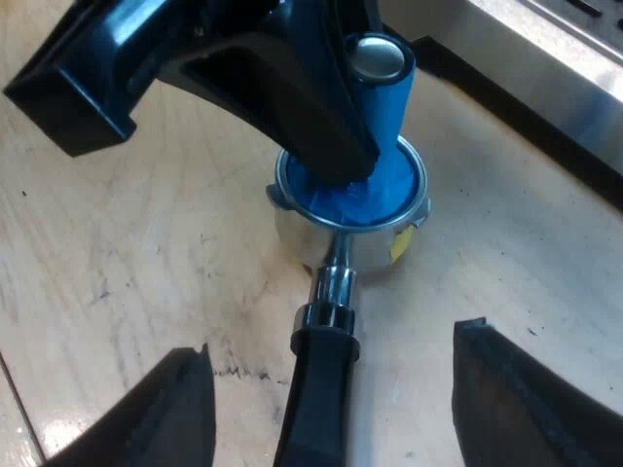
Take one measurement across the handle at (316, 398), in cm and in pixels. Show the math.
Physical size ≈ 2.0 cm
Edges: (289, 395), (348, 402)
Size in the image = √((348 - 289)² + (402 - 395)²) = 59 px
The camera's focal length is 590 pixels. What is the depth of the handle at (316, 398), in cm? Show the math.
Distance = focal length · physical size / size in the image = 590 · 2.0 / 59 = 20.0 cm
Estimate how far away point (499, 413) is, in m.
0.098
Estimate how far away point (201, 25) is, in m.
0.142
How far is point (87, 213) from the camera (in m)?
0.278
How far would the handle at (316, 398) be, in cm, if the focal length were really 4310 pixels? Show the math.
Distance = focal length · physical size / size in the image = 4310 · 2.0 / 59 = 146.1 cm
